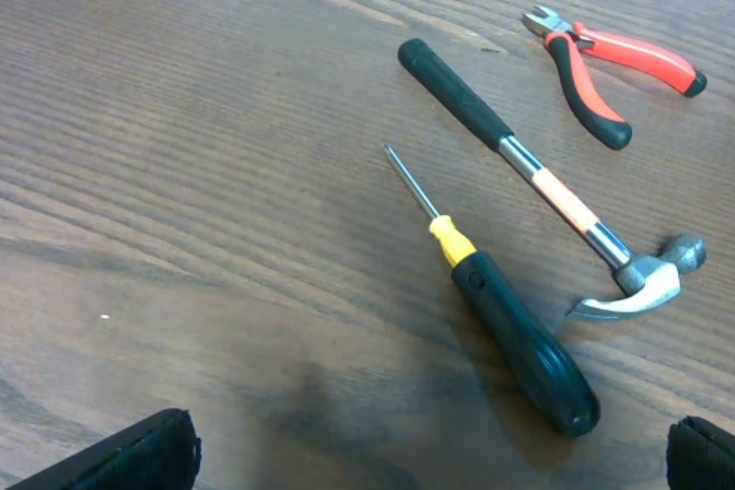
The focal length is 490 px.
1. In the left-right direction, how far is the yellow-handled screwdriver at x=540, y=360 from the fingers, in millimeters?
38 to the right
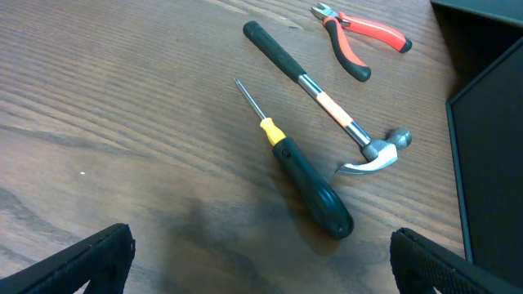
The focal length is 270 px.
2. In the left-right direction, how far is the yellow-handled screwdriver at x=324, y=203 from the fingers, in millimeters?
39 to the right
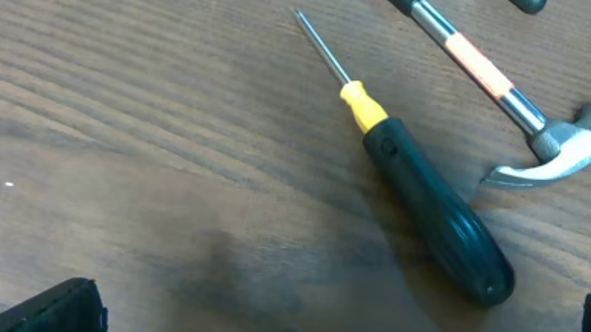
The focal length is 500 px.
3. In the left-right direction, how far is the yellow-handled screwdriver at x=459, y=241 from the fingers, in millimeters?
39 to the right
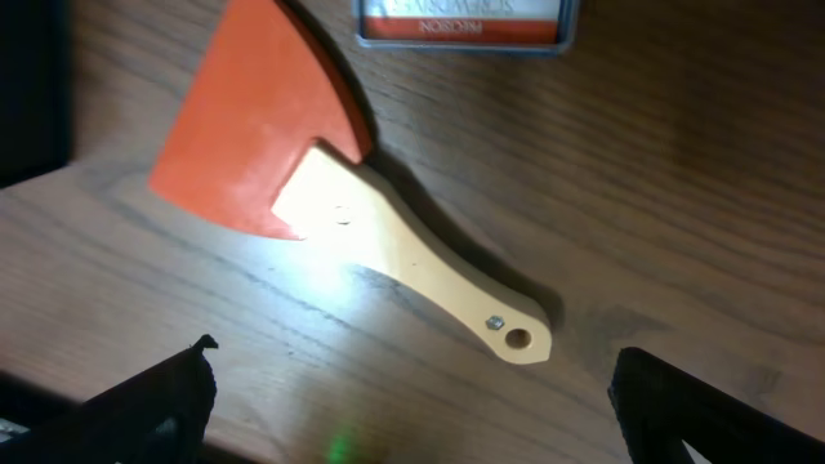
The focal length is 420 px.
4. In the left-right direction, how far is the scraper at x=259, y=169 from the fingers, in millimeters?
59 to the left
